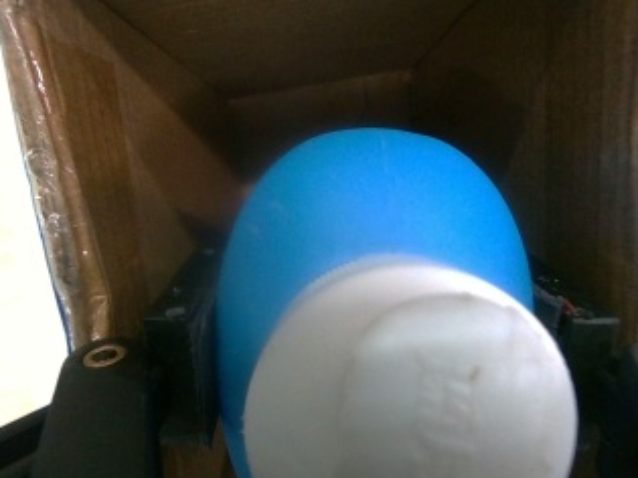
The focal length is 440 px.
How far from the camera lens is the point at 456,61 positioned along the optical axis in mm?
144

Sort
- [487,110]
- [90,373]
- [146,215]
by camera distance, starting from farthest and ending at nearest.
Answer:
[487,110]
[146,215]
[90,373]

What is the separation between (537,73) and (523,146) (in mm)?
22

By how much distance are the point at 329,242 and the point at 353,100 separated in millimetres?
166

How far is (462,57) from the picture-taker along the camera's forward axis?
13.4cm

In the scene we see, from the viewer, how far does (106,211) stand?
0.223 ft

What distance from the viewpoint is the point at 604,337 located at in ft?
0.224

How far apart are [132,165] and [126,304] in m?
0.025

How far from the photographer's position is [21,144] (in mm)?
67

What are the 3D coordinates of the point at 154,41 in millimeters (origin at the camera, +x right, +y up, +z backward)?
(-36, 43, -96)

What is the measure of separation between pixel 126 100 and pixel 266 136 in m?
0.146

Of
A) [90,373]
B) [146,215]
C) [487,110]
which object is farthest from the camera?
[487,110]

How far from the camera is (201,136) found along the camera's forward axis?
0.148 meters

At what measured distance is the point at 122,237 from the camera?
0.073 meters

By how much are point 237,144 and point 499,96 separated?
141 millimetres

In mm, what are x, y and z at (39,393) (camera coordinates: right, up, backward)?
(-172, -96, -266)

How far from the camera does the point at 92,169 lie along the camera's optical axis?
7.2 cm

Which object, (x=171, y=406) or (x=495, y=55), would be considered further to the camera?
(x=495, y=55)

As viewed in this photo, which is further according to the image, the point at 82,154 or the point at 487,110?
the point at 487,110

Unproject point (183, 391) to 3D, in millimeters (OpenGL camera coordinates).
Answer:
(-22, -25, -72)

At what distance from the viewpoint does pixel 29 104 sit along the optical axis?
0.217 feet
